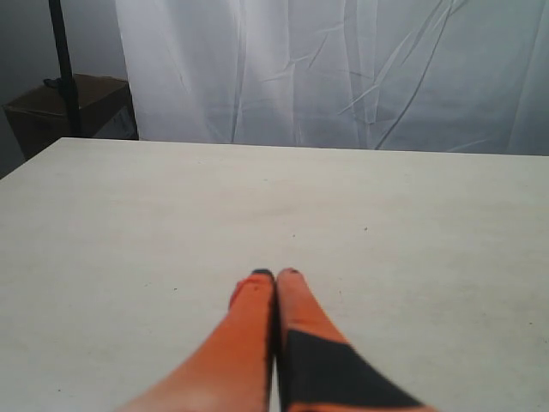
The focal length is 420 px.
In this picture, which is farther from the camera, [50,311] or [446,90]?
[446,90]

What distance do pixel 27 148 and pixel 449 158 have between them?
0.839 metres

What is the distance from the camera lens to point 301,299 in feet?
0.320

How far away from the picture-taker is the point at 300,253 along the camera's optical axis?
0.451 metres

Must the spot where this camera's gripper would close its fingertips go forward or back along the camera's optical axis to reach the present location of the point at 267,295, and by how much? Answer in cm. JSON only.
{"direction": "back", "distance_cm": 2.1}

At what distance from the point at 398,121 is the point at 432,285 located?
46.6cm

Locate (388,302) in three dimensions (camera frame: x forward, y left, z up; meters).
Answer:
(0.390, -0.106, -0.106)

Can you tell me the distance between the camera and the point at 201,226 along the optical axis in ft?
1.619

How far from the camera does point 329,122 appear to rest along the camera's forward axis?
82.6 cm

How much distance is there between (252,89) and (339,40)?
180 mm

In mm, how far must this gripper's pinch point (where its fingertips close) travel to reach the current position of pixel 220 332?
39

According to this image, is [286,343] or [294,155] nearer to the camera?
[286,343]

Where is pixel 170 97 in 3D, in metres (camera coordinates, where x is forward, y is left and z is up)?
(0.805, 0.195, 0.170)

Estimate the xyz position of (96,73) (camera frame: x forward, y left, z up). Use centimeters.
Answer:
(101.0, 41.8, 27.0)

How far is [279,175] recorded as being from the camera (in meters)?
0.607

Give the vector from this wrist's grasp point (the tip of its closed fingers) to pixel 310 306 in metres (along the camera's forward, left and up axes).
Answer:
(-0.025, -0.007, 0.005)

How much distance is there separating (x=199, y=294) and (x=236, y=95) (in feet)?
1.618

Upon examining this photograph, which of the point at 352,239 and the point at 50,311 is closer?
the point at 50,311

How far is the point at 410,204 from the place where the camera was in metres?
0.539

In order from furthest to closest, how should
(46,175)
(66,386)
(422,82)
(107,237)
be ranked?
(422,82) > (46,175) > (107,237) > (66,386)

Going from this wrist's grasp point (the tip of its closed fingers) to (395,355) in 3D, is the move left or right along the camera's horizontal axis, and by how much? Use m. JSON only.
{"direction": "right", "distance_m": 0.096}

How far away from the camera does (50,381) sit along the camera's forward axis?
31.8 cm

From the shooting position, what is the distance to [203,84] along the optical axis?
0.795m

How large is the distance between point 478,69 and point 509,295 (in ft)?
1.588

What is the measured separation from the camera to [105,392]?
12.23 inches

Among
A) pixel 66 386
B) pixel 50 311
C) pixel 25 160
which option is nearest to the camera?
pixel 66 386

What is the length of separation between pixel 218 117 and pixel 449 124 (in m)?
0.441
